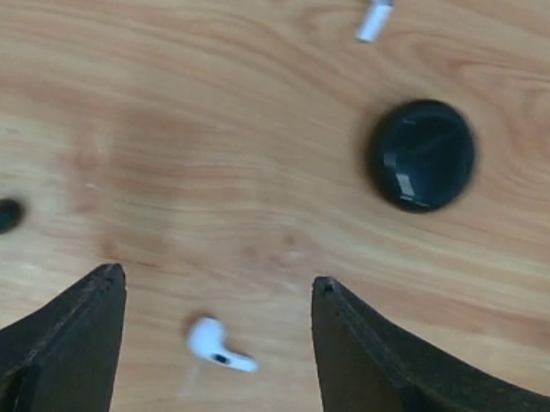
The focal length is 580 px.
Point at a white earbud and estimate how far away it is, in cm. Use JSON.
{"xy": [205, 339], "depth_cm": 23.7}
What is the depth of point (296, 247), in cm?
25.2
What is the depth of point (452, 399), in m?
0.071
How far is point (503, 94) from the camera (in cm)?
26.4
